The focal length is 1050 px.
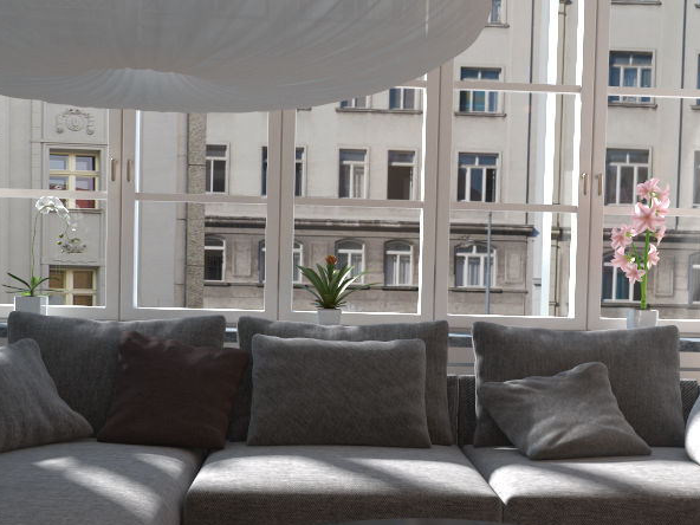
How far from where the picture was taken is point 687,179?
52.1 metres

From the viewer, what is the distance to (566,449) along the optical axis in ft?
11.6

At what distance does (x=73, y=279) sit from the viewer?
61.0 meters

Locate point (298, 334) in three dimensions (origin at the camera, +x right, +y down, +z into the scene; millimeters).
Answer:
(-197, 276, 4006)

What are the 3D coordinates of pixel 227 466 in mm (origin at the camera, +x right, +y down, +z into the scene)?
(-393, 656, 3341)

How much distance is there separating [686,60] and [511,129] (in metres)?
9.82

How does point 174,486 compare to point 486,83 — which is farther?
point 486,83

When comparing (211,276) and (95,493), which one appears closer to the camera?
(95,493)

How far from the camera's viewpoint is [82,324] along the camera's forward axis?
4.00 metres

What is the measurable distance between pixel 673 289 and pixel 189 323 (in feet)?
167

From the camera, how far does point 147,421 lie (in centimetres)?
367

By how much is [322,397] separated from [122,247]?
4.38 ft

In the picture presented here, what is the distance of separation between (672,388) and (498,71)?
55242mm

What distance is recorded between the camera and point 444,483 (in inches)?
126

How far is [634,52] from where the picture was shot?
175ft

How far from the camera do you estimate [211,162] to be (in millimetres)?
61328

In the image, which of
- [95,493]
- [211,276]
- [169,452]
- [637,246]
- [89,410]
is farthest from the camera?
[211,276]

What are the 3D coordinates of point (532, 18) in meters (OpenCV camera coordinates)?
(9.90, -13.18, 57.14)

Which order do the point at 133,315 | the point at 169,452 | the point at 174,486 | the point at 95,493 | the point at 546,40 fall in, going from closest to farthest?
the point at 95,493
the point at 174,486
the point at 169,452
the point at 133,315
the point at 546,40

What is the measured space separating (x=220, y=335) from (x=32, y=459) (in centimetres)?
92

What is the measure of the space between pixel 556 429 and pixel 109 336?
169cm

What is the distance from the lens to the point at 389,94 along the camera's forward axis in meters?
59.3

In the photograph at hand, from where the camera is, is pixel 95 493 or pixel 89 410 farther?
pixel 89 410
